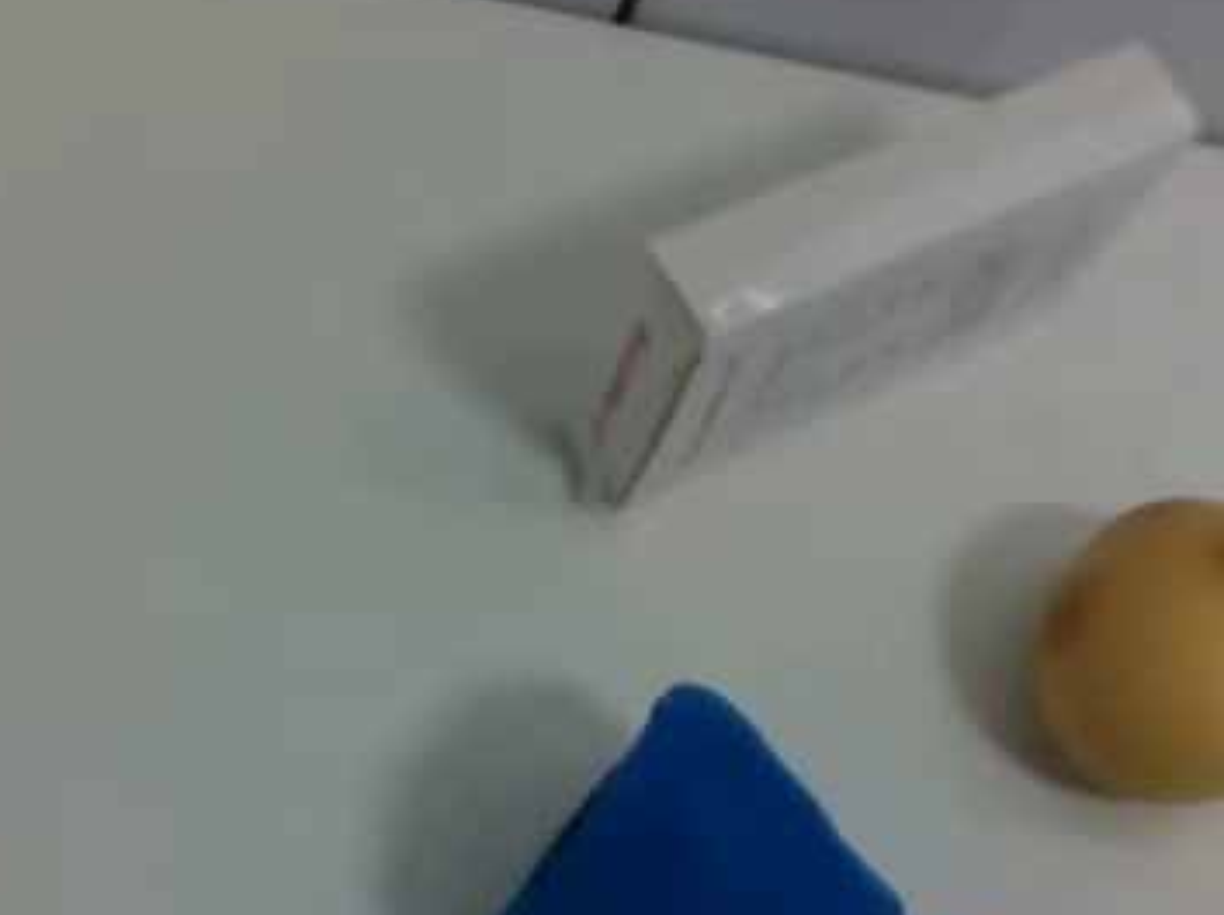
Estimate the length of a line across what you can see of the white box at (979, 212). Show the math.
Real size ≈ 14.9 cm
Edge pixels: (596, 391), (1193, 113)
Size in the image = √((1193 − 596)² + (391 − 113)²) = 659 px
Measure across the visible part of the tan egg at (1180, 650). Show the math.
Real size ≈ 6.7 cm
Edge pixels: (1180, 500), (1180, 802)
Size in the image = 802 − 500 = 302 px
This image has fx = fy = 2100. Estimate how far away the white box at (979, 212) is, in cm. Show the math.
Distance from the camera = focal length × real size / size in the image = 2100 × 14.9 / 659 = 47.5 cm
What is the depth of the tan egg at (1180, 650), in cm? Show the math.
Distance from the camera = focal length × real size / size in the image = 2100 × 6.7 / 302 = 46.6 cm
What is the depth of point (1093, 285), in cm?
55.8
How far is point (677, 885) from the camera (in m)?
0.389
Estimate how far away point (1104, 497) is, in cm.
52.8
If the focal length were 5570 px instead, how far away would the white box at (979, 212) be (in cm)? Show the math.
Distance from the camera = focal length × real size / size in the image = 5570 × 14.9 / 659 = 125.9 cm
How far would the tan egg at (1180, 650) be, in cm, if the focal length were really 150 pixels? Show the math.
Distance from the camera = focal length × real size / size in the image = 150 × 6.7 / 302 = 3.3 cm
